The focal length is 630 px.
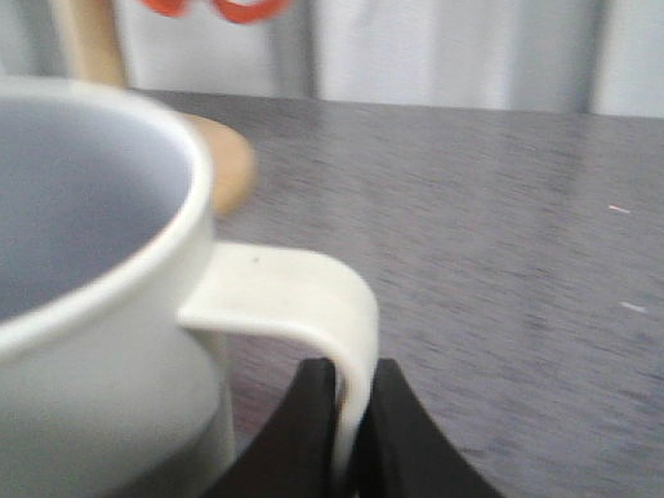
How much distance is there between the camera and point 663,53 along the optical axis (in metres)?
0.39

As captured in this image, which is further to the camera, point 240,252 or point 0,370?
point 240,252

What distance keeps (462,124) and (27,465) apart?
362mm

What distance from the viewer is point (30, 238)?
114mm

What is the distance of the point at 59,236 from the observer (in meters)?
0.11

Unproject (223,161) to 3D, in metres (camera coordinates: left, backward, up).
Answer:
(0.055, -0.325, 0.044)

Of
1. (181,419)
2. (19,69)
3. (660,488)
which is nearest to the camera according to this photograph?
(181,419)

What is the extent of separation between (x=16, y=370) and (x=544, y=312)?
0.21 m

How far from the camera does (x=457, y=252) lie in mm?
274

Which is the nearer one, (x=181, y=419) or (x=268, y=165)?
(x=181, y=419)

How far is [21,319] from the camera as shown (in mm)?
68

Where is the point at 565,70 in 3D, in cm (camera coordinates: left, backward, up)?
(-15.4, -41.8, 11.8)

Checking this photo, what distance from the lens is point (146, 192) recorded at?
0.342 feet

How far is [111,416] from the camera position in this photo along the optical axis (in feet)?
0.24

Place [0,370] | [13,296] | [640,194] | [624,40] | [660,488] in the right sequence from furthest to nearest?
[624,40] > [640,194] > [660,488] > [13,296] > [0,370]

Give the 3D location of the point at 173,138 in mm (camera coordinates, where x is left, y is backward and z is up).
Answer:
(24, -97, 17)

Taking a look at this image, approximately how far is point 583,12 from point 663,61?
2.25 inches

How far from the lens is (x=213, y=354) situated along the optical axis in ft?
0.30

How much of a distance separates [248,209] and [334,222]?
43mm

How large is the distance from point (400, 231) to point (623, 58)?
0.701 ft

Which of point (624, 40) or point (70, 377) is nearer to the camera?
point (70, 377)

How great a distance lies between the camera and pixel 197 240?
8.4cm

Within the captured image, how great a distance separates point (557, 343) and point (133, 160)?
0.563 feet
